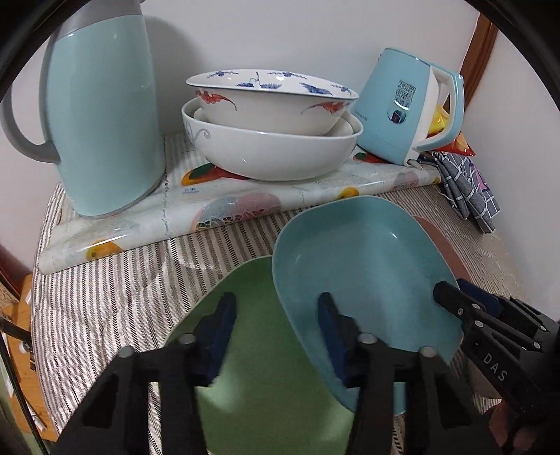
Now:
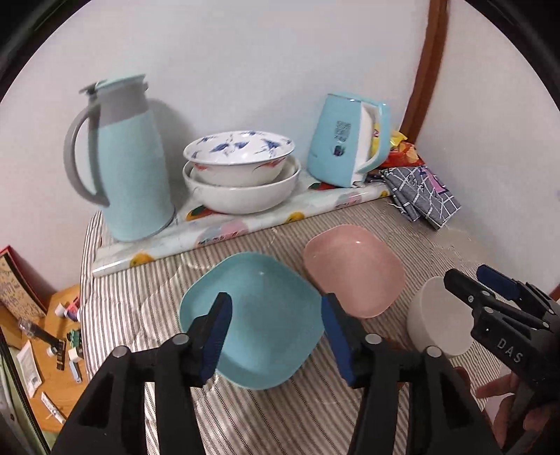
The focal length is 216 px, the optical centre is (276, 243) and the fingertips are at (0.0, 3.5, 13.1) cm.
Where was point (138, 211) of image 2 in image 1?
[107, 168]
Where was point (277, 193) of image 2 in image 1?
[334, 152]
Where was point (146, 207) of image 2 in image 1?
[120, 163]
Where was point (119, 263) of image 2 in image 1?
[73, 253]
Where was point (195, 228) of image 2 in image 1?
[194, 199]
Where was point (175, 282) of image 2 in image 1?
[156, 292]
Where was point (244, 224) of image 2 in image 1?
[274, 198]
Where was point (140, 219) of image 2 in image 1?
[110, 181]
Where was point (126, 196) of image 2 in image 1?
[88, 145]
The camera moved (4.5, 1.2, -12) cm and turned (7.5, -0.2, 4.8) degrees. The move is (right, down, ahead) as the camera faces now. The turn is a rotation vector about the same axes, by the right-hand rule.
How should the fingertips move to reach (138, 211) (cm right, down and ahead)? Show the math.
In image 1: (107, 168)
Lens distortion: too large to triangulate
Estimated depth ≈ 25.9 cm
Right of the camera ≈ -19.7 cm
Down from the camera ≈ -4.6 cm
From the fingertips = (right, down, depth) - fingertips = (-19.7, -4.6, 25.9) - (0.0, 3.5, 13.1) = (-19.7, -8.1, 12.8) cm
Between the fingers? no
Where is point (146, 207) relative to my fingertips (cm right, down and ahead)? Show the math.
In image 1: (120, 163)
Lens distortion: too large to triangulate
Estimated depth ≈ 26.6 cm
Right of the camera ≈ -18.7 cm
Down from the camera ≈ -5.2 cm
From the fingertips = (right, down, depth) - fingertips = (-18.7, -5.2, 26.6) - (0.0, 3.5, 13.1) = (-18.7, -8.7, 13.5) cm
Between the fingers? no
